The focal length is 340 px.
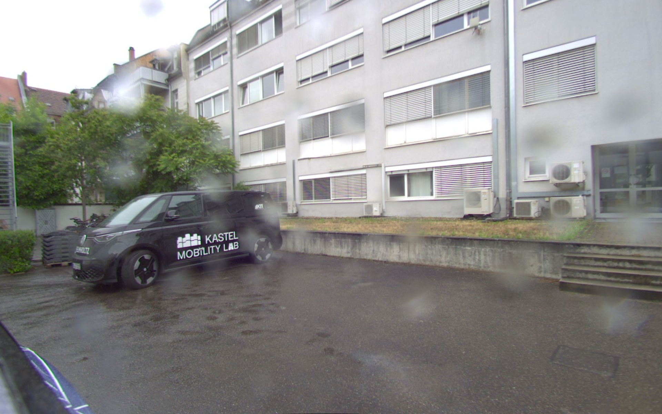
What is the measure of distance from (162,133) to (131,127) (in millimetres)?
1540

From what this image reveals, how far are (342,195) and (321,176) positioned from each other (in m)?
1.56

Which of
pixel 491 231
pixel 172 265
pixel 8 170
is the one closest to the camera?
pixel 172 265

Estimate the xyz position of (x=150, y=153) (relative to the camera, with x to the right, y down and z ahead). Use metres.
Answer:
(-9.07, -2.61, 17.74)

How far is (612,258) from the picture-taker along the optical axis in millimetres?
5367

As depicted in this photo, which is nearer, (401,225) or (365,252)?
(365,252)

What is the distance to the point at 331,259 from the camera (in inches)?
364

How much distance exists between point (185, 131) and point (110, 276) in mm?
14590

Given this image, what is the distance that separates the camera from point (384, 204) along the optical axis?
14573 mm

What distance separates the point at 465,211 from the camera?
1246 centimetres

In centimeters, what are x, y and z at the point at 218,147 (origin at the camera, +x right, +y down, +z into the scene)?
(-614, -326, 1963)

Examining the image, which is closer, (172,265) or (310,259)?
(172,265)

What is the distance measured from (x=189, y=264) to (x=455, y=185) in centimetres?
959

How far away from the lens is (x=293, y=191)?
1834 centimetres

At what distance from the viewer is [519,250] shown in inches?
254

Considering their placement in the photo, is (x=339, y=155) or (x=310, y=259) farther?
(x=339, y=155)

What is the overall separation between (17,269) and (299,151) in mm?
12158

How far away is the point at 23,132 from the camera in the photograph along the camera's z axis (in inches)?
747

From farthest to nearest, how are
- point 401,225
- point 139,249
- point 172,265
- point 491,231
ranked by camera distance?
1. point 401,225
2. point 491,231
3. point 172,265
4. point 139,249

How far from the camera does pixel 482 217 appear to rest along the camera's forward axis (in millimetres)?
12050

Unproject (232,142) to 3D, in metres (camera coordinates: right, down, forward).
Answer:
(-5.96, -3.93, 21.94)

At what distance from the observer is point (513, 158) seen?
1132 cm

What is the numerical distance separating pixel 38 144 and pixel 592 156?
25364mm
